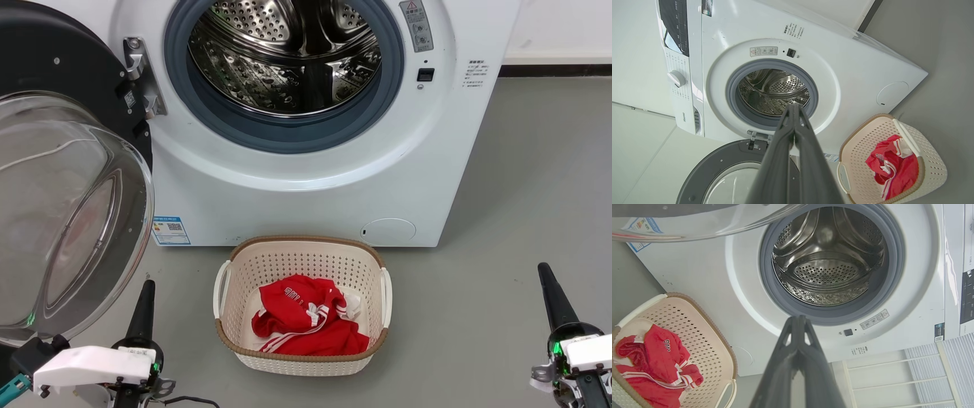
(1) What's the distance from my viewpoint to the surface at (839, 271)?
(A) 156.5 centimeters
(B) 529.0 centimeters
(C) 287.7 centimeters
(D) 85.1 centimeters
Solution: D
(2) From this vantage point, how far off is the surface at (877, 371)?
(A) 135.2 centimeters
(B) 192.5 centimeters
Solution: B
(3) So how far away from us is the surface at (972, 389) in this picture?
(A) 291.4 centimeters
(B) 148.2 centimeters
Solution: B
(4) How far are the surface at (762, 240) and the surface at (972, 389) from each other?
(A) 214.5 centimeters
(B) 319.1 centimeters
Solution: A
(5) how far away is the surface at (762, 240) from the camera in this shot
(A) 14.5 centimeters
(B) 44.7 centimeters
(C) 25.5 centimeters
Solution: B
